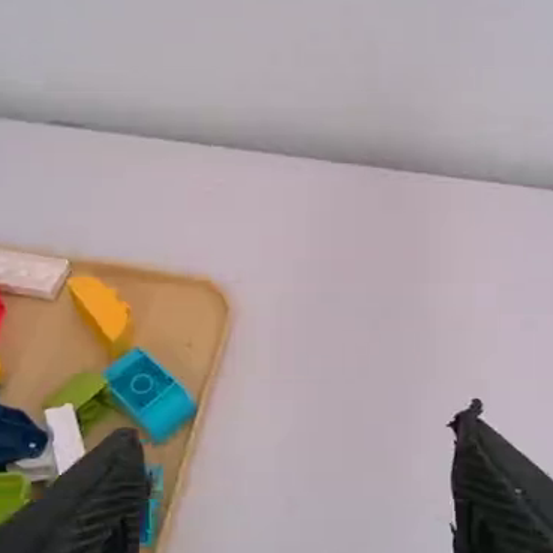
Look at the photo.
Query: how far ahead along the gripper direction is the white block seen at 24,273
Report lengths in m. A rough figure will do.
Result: 0.31
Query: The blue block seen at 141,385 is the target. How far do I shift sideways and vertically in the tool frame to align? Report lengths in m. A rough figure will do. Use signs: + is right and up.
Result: (-0.10, -0.17)
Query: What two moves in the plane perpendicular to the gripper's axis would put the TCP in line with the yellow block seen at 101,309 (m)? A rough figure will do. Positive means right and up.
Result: (-0.13, -0.14)
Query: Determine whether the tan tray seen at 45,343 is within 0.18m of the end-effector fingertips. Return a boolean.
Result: False
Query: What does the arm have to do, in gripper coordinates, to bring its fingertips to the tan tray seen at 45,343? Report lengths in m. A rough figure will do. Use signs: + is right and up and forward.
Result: (-0.17, -0.17, 0.26)
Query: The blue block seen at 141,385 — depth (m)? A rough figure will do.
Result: 0.36
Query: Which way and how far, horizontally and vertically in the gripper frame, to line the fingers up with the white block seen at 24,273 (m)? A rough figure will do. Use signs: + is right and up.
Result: (-0.20, -0.14)
